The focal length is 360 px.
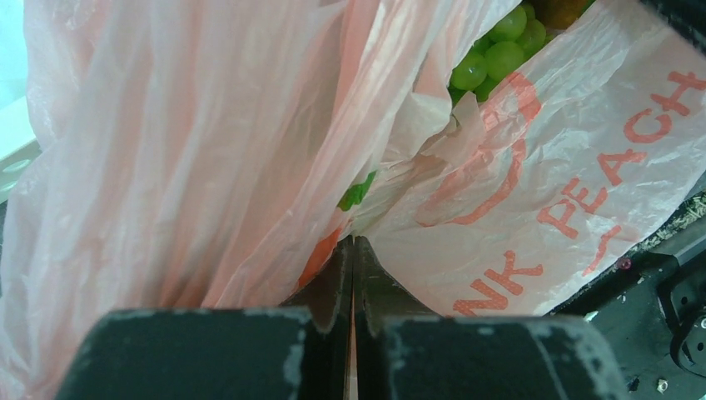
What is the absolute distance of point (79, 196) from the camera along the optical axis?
5.11 inches

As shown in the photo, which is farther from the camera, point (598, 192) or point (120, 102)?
point (598, 192)

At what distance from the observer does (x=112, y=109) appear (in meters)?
0.13

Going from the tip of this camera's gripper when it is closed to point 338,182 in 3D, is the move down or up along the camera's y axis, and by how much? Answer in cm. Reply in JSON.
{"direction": "up", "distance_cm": 2.4}

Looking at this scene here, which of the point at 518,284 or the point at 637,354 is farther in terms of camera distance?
the point at 637,354

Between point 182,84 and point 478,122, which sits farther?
point 478,122

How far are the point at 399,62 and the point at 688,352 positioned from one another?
1.033 ft

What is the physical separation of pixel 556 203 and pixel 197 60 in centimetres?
16.0

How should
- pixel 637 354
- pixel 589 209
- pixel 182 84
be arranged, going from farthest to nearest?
pixel 637 354 → pixel 589 209 → pixel 182 84

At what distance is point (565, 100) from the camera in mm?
160

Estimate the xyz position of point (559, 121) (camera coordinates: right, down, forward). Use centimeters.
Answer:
(9.1, -3.6, 16.2)

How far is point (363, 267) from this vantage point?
4.28 inches

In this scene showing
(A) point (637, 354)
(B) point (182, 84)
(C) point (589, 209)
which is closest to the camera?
(B) point (182, 84)

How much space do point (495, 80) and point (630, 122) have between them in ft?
0.20

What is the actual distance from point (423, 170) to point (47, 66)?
0.507 ft

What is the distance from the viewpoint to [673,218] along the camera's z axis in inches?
11.18

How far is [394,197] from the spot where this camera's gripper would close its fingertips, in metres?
0.03

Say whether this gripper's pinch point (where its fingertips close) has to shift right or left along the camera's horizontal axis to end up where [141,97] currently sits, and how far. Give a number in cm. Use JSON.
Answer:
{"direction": "left", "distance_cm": 7.7}

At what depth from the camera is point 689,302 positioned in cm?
26.1

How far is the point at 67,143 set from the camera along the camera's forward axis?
13.0cm

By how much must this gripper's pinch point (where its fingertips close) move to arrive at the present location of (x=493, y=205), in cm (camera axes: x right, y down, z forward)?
(6.4, -1.7, 1.8)

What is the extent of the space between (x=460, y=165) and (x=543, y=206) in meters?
0.04

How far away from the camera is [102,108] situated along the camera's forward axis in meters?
0.13

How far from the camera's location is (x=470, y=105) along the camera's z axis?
160 mm

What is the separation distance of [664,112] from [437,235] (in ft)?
0.35

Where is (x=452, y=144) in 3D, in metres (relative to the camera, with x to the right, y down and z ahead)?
(0.042, -0.026, 0.162)

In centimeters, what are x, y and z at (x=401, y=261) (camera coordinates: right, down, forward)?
(2.0, 2.7, 16.6)
